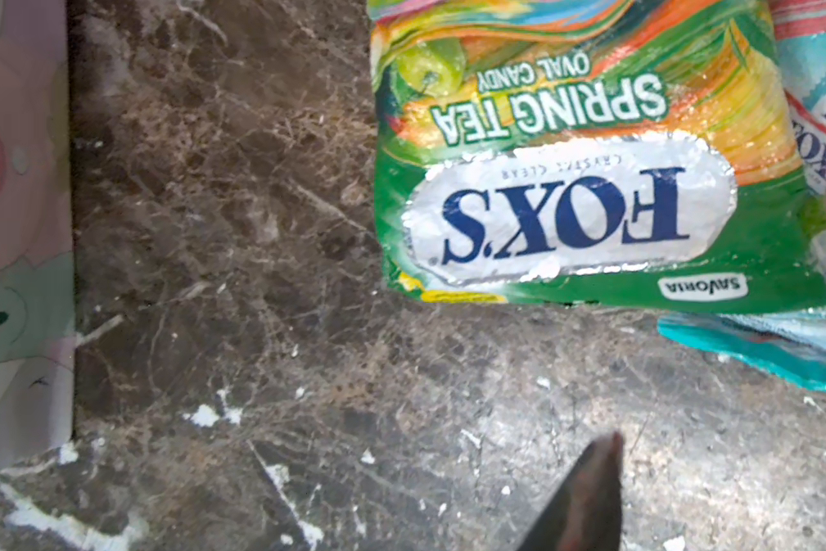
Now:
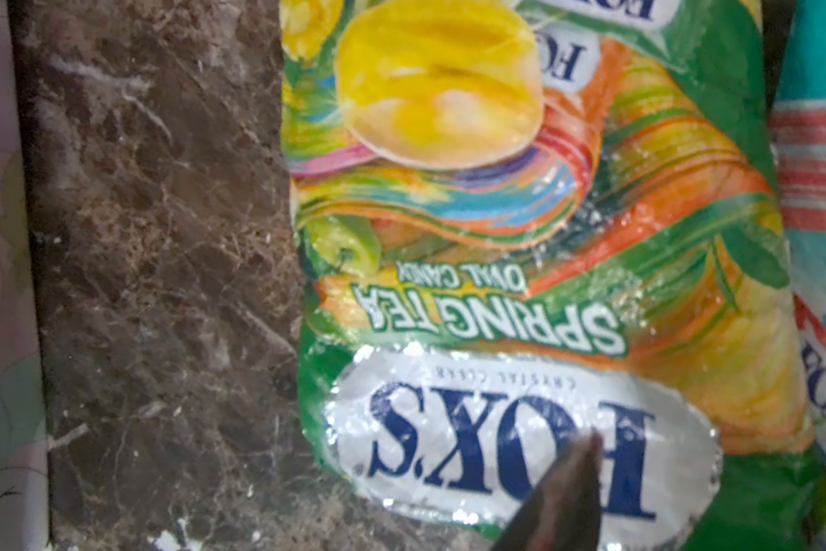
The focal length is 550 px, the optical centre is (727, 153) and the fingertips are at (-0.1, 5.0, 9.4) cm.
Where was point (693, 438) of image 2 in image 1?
[713, 180]
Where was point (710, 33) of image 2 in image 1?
out of view
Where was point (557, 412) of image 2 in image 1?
[605, 185]
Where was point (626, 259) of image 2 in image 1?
[667, 36]
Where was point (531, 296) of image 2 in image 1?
[593, 77]
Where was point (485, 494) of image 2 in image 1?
[550, 252]
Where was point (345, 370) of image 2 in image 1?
[419, 187]
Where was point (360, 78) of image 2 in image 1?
out of view
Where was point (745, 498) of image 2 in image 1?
[754, 212]
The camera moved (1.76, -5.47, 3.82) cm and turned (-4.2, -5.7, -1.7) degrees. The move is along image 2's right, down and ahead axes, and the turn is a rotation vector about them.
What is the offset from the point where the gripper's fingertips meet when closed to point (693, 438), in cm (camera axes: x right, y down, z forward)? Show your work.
Match in image 1: (713, 180)
Lens distortion: small
With the camera's turn undone = (713, 180) rotated by (4.2, 5.7, 1.7) degrees = (768, 140)
Parallax in y = 140 - 438 = -298 px
Pixels from centre = 140 - 153 = -13 px
Depth = (focal length × move down - pixels from centre × move ahead) / parallax = (550 × (-5.47) - (-13) × 3.82) / (-298) = (-3008.5 - (-49.66)) / (-298) = -2958.84 / (-298) = 9.9 cm
Right of the camera ≈ -0.6 cm
Down from the camera ≈ 4.8 cm
Offset = (right, down, depth) - fingertips = (-0.6, 4.8, 9.9) - (-0.1, 5.0, 9.4) = (-0.5, -0.2, 0.5) cm
Would the fingertips close on that exact spot? maybe
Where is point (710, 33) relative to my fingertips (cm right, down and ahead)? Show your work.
Match in image 1: out of view, so can't triangulate
Depth by eye ≈ 9.8 cm
Right of the camera = (x - centre x) × depth / focal length = (710 - 727) × 9.8 / 550 = -0.3 cm
Down from the camera = (y - centre y) × depth / focal length = (33 - 153) × 9.8 / 550 = -2.1 cm
Offset = (right, down, depth) - fingertips = (-0.3, -2.1, 9.8) - (-0.1, 5.0, 9.4) = (-0.2, -7.1, 0.4) cm
Would the fingertips close on that exact spot? no
